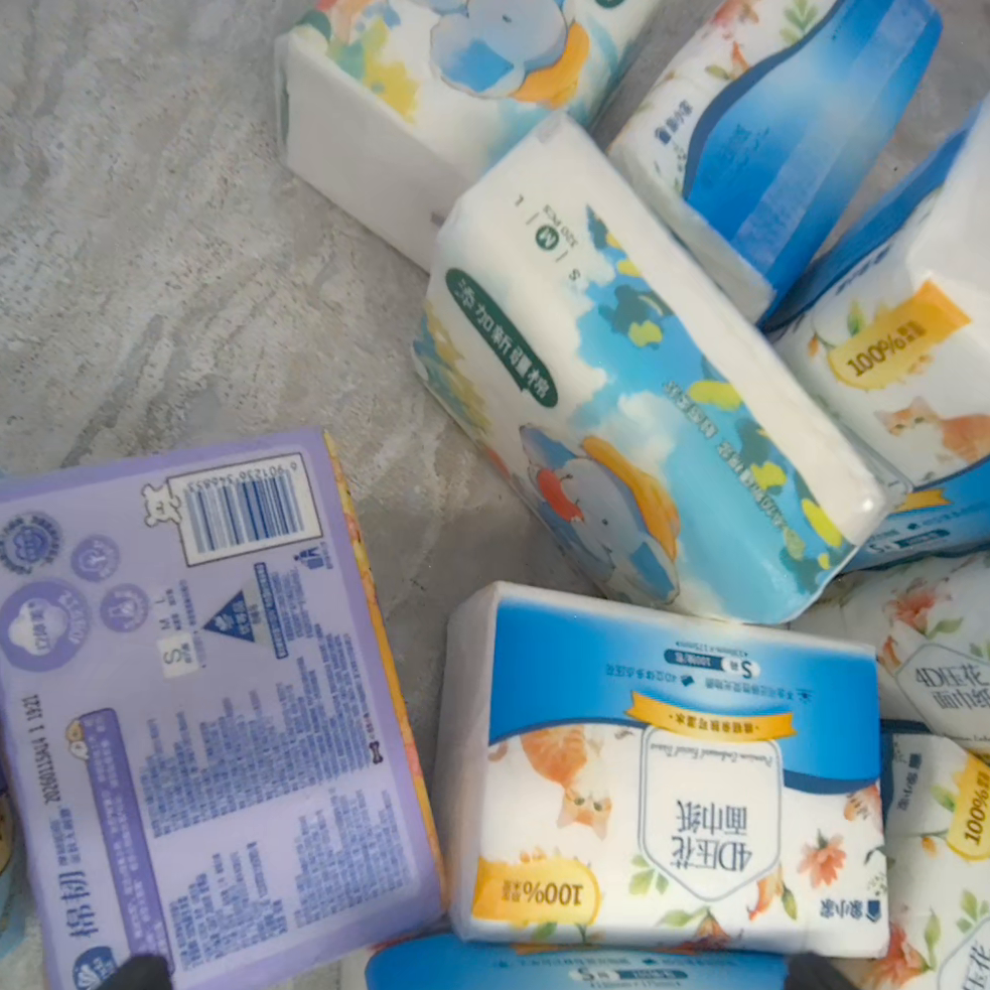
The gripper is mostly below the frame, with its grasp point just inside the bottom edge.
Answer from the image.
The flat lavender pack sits 112 millimetres from the gripper's fingertips.
